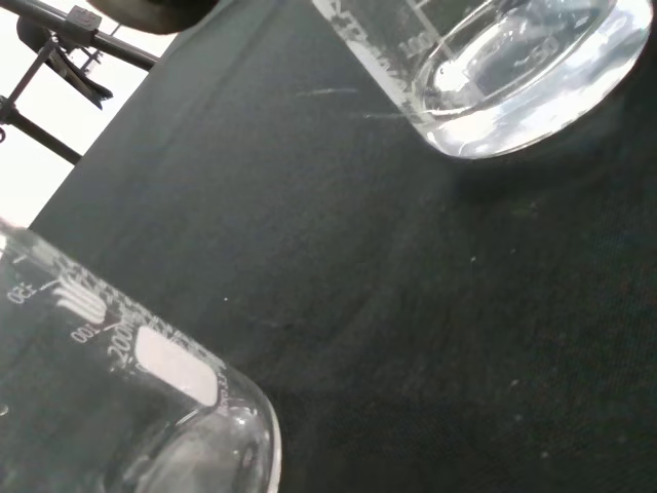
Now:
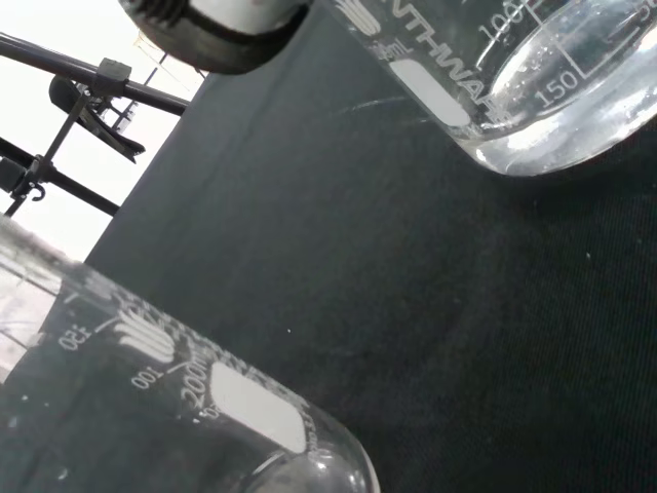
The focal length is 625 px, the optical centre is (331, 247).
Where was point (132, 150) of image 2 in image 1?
[100, 95]
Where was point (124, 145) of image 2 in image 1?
[92, 89]
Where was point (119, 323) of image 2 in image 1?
[58, 286]
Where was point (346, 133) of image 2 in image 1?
[299, 115]
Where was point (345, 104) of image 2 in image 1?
[302, 87]
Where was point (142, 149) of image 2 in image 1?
[109, 95]
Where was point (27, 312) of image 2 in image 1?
out of view
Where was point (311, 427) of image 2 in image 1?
[224, 386]
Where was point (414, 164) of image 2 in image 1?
[352, 156]
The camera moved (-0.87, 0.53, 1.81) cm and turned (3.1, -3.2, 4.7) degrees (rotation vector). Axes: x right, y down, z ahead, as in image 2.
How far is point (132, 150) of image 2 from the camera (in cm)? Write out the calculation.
Same point in image 1: (100, 95)
Lens distortion: small
Without the rotation = (100, 95) rotated by (-3.1, 3.2, -4.7) degrees = (131, 150)
Parallax in x = 131 − 132 = -1 px, too small to triangulate
Depth ≈ 237.6 cm
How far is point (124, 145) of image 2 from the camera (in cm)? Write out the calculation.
Same point in image 1: (92, 89)
Lens distortion: small
Without the rotation = (92, 89) rotated by (-3.1, 3.2, -4.7) degrees = (123, 145)
Parallax in x = 123 − 124 = -1 px, too small to triangulate
Depth ≈ 235.9 cm
